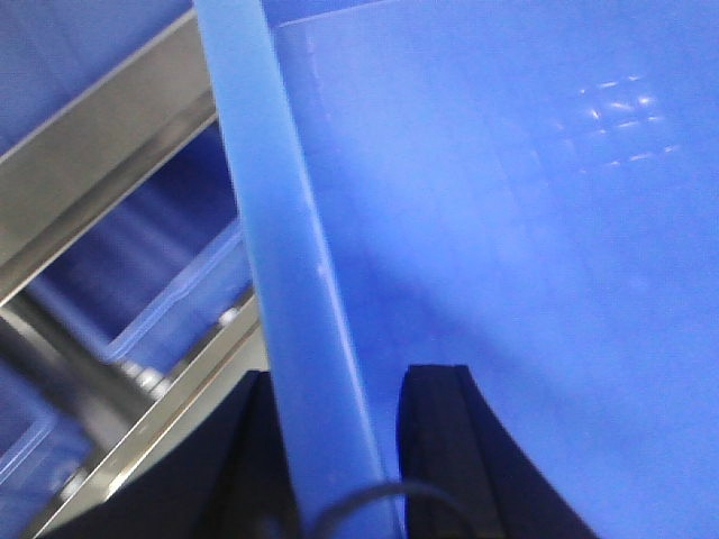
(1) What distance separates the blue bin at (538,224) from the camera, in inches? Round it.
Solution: 11
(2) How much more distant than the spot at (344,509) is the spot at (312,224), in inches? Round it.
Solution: 1
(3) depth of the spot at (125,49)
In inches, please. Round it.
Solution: 16
